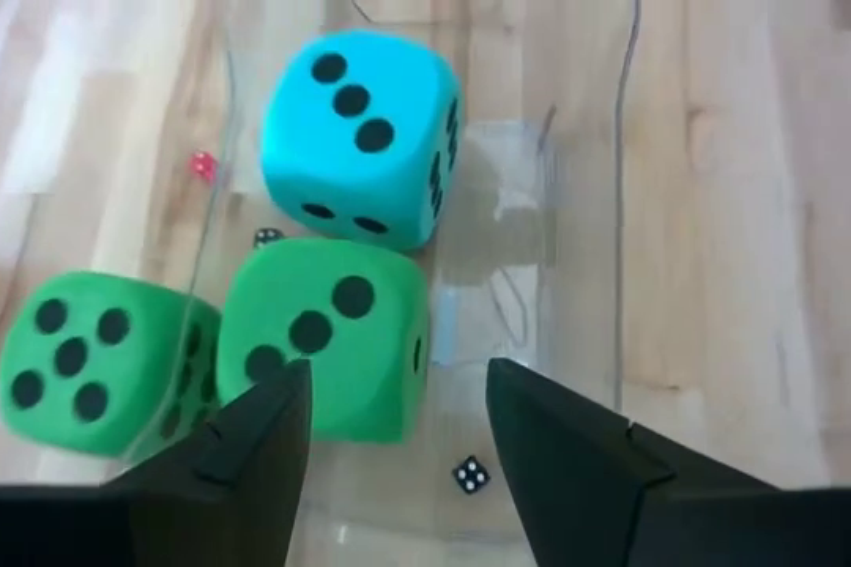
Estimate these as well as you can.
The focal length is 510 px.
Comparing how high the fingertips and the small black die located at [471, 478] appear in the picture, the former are higher.
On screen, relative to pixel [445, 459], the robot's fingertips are higher.
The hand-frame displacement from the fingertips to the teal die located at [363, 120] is 0.8 cm left, 4.8 cm up and 13.5 cm forward.
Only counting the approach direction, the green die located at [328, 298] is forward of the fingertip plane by 8.9 cm.
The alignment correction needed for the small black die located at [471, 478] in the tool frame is 4.5 cm right and 11.4 cm down.
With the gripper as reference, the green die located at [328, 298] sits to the left.
